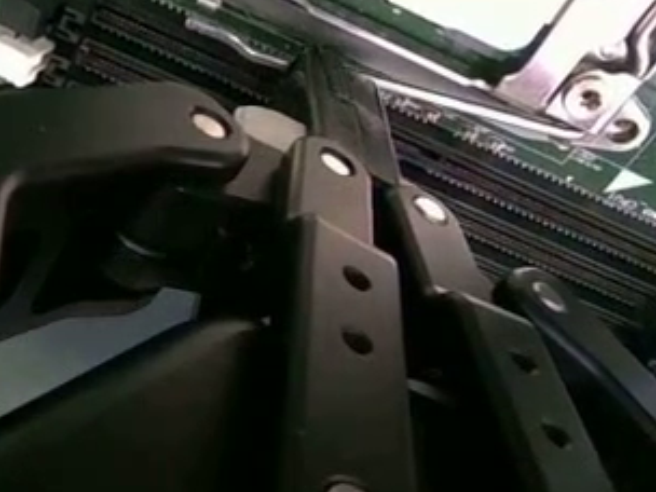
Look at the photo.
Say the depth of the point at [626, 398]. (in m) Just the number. 0.114
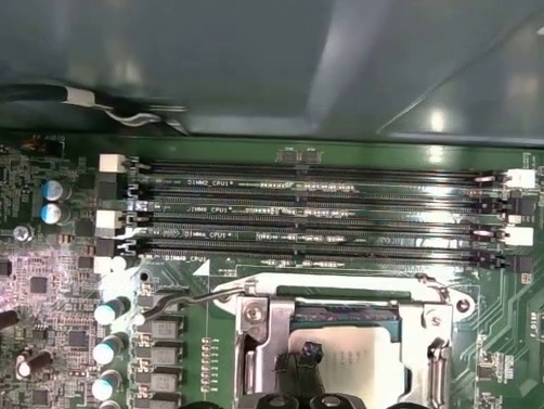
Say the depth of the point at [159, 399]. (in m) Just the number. 0.166
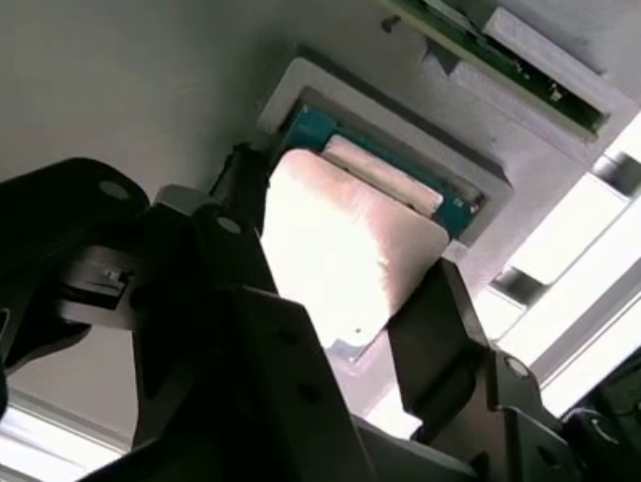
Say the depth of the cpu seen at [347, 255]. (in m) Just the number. 0.150
